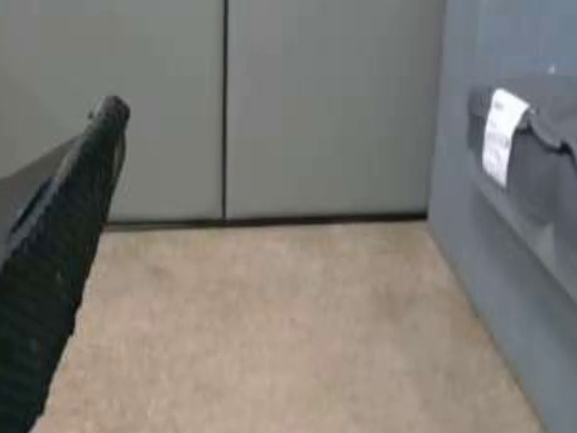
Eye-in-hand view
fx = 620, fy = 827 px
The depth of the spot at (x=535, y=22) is 0.94 m.
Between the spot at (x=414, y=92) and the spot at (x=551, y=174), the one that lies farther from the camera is the spot at (x=414, y=92).
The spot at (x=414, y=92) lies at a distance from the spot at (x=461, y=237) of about 0.24 m.
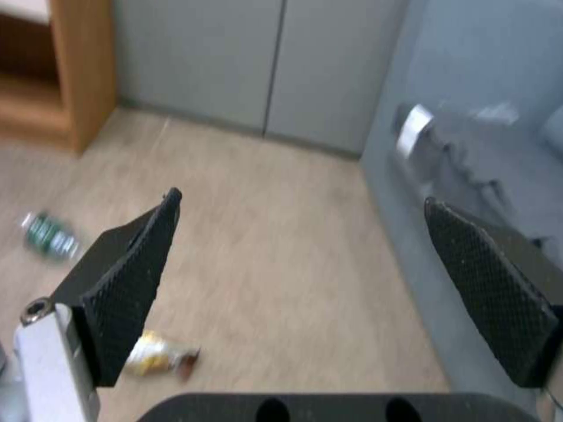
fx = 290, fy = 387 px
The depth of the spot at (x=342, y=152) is 1.20 m.
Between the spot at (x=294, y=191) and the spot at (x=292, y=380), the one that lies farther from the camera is the spot at (x=294, y=191).
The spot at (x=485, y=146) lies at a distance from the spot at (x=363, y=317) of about 0.41 m.
